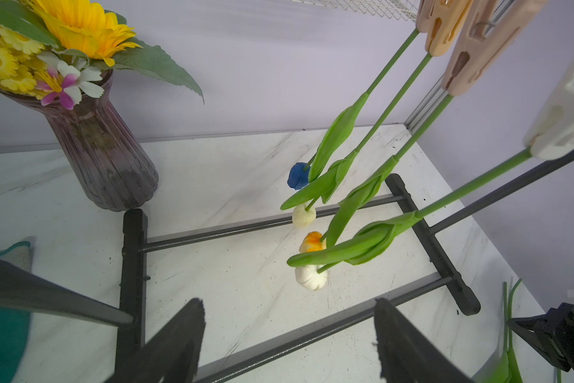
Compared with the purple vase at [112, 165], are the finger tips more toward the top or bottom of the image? bottom
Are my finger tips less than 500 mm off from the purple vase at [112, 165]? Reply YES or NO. YES
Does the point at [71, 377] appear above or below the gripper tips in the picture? below
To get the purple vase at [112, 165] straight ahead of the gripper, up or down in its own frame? down
